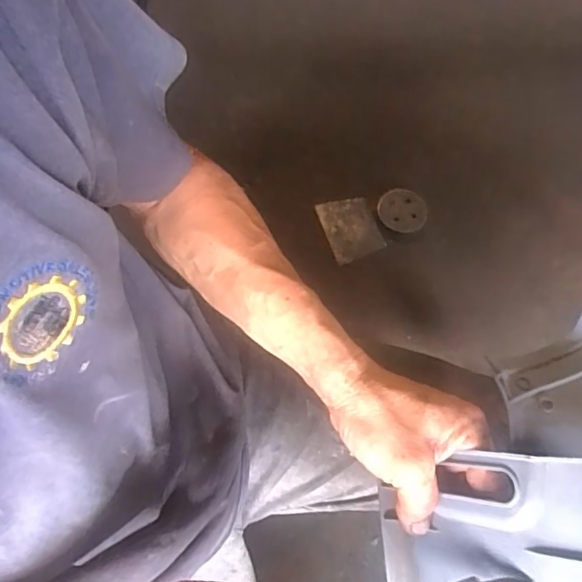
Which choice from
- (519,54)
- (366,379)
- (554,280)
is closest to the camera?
(366,379)

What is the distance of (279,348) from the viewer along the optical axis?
351 millimetres

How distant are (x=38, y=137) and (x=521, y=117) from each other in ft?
3.035

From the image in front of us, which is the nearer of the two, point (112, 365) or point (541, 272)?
point (112, 365)

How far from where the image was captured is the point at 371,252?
837mm

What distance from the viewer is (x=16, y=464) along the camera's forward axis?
0.950 feet

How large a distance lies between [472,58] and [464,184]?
0.977 feet

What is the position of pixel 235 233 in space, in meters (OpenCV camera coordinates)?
(-0.038, -0.041, 0.365)

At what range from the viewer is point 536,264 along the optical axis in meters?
0.810

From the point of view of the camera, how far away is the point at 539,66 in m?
0.982

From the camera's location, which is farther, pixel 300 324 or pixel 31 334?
pixel 300 324

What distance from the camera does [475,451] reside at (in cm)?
29.3

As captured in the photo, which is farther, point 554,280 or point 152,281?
point 554,280

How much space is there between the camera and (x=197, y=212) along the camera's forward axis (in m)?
0.368

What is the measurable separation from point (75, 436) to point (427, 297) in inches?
23.93

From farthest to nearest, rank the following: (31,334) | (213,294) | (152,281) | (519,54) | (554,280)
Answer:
(519,54) → (554,280) → (152,281) → (213,294) → (31,334)

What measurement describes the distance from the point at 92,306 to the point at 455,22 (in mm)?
1013

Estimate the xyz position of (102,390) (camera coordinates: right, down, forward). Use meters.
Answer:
(-0.114, 0.060, 0.325)

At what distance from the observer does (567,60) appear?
98.7cm

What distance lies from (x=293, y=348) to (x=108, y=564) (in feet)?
0.698

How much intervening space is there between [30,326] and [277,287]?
150 millimetres

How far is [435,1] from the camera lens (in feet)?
3.345

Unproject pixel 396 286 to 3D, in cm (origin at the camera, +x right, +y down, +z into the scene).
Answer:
(16.5, -0.7, 80.7)
